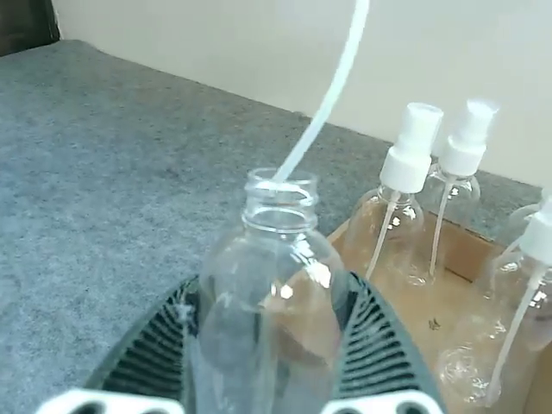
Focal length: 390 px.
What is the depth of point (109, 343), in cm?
24.0
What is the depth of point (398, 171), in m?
0.20
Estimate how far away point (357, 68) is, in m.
0.45
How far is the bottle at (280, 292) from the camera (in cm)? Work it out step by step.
Real size ≈ 4.3 cm
Opposite edges: (200, 289), (347, 295)
Apparent size = √((347 - 200)² + (295 - 289)²) = 147 px
Depth = focal length × real size / apparent size = 390 × 4.3 / 147 = 11.4 cm
